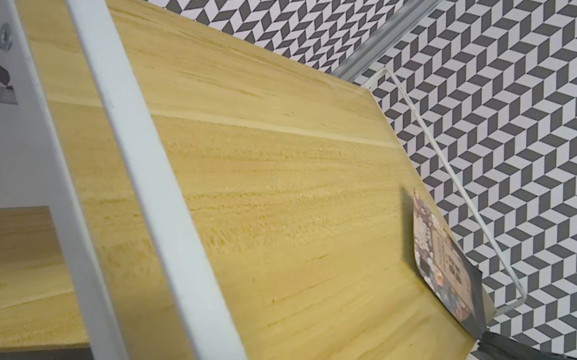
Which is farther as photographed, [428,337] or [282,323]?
[428,337]

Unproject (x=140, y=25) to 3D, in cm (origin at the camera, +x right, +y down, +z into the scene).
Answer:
(-5.8, -5.7, 15.7)

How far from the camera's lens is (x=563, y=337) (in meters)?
0.705

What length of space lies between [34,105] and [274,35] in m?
0.608

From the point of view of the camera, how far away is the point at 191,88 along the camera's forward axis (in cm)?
16.2

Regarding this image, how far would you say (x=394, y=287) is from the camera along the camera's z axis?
0.203 metres

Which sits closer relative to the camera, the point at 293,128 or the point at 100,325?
the point at 100,325

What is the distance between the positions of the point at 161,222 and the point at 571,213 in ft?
2.543

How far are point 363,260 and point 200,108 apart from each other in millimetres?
99

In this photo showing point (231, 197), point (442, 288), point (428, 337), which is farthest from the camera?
point (442, 288)

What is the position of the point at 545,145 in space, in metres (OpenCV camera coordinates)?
(0.425, -0.055, 0.706)

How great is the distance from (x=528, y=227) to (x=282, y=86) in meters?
0.656

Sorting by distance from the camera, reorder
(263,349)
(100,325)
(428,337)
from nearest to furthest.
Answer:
(100,325)
(263,349)
(428,337)

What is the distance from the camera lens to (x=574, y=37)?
67.7 centimetres

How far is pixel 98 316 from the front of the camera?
0.089 meters

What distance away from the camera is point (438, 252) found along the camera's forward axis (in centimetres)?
27.0

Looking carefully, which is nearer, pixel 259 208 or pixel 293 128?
pixel 259 208

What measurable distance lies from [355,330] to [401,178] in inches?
6.35

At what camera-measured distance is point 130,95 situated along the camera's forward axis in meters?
0.098

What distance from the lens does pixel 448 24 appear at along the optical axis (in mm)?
775

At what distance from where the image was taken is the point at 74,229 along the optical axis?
3.65 inches

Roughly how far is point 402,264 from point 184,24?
15.8 cm

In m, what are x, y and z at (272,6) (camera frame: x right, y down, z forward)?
(-0.024, -0.242, 0.607)
